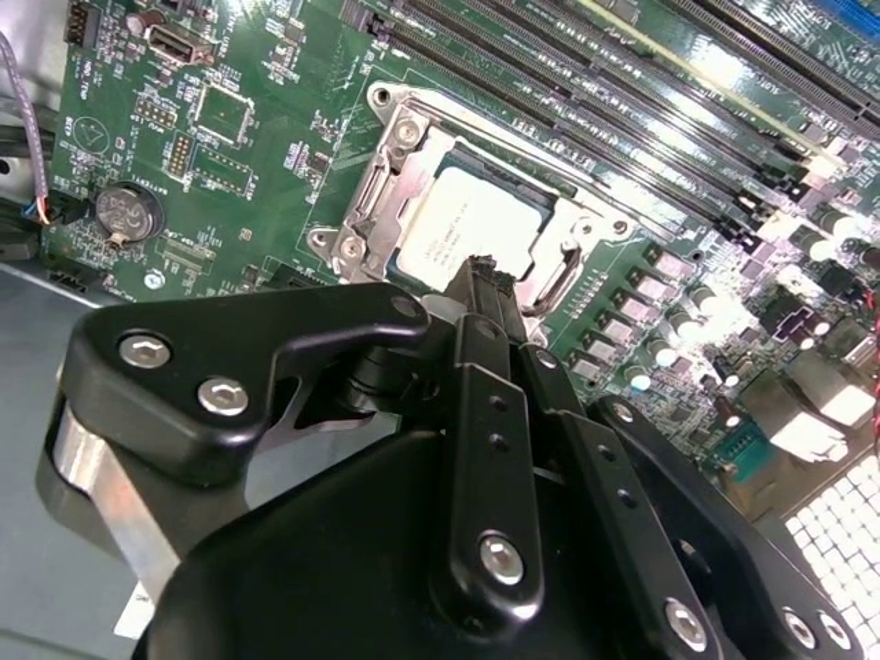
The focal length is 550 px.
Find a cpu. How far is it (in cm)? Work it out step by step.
Position in the image: (465, 228)
Edge pixels: (415, 210), (525, 270)
Apparent size = √((525 − 415)² + (270 − 210)²) = 125 px
Real size ≈ 4.5 cm
Depth = focal length × real size / apparent size = 550 × 4.5 / 125 = 19.8 cm
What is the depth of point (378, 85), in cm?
17.3
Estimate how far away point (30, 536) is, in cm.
14.0
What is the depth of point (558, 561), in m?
0.078
